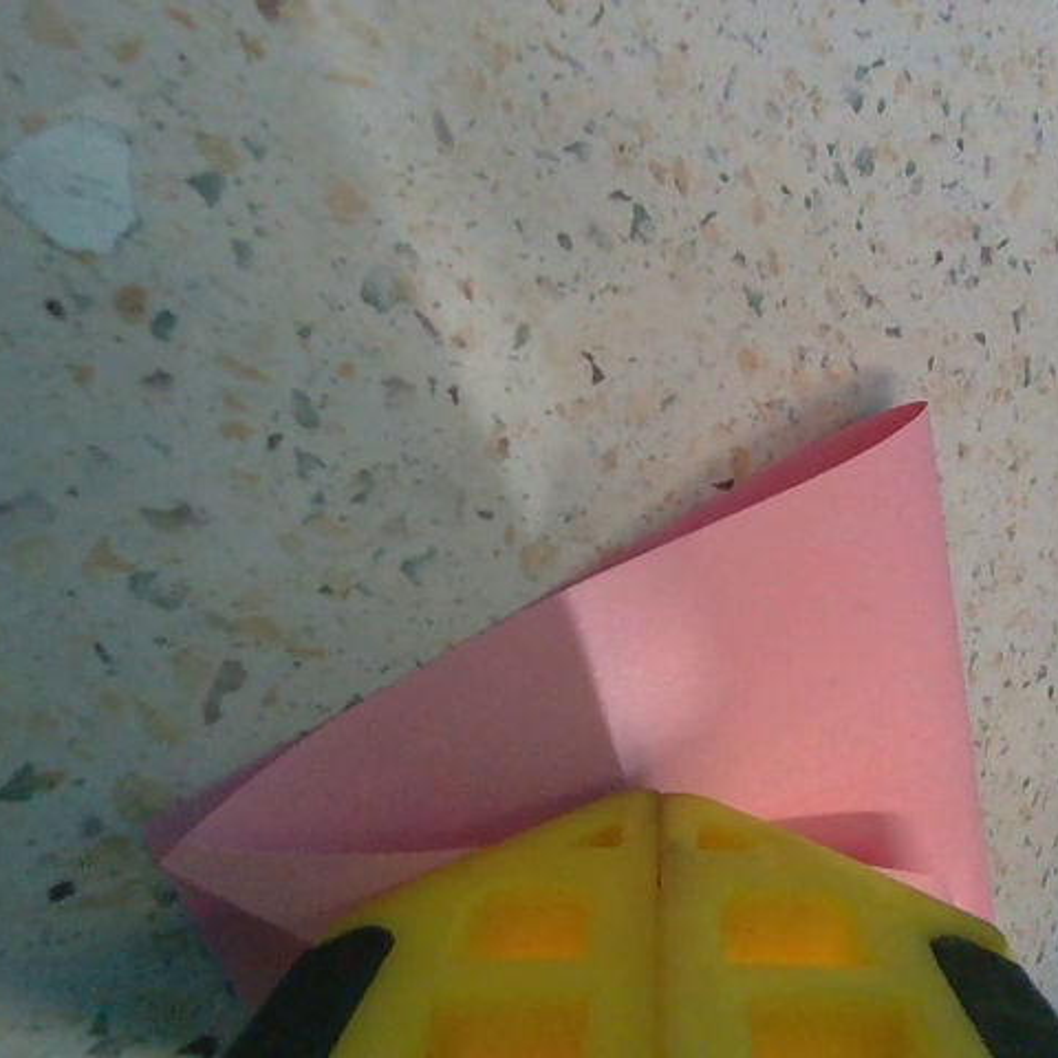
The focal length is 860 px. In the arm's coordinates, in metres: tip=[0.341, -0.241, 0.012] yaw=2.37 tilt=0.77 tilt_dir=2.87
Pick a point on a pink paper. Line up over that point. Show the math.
Pink paper: pixel (779, 640)
Going straight down, the gripper lands at: (642, 834)
Gap right in the image ~ 0.018 m
Gap up in the image ~ 0.020 m
Image right, in the arm's axes = (cos(yaw), sin(yaw)) = (cos(2.37), sin(2.37)) = (-0.717, 0.697)
Image up, in the arm's axes = (-sin(yaw), cos(yaw)) = (-0.697, -0.717)
Move = gap right * image right + gap up * image up = 0.018 * (-0.717, 0.697) + 0.020 * (-0.697, -0.717) = (-0.027, -0.002) m
Goal = tip + move = (0.341, -0.241) + (-0.027, -0.002) = (0.314, -0.243) m
Distance to move = sqrt((-0.027)**2 + (-0.002)**2) = 0.027 m
Already lined up (within 0.02 m)? 0.027 >= 0.02, so no
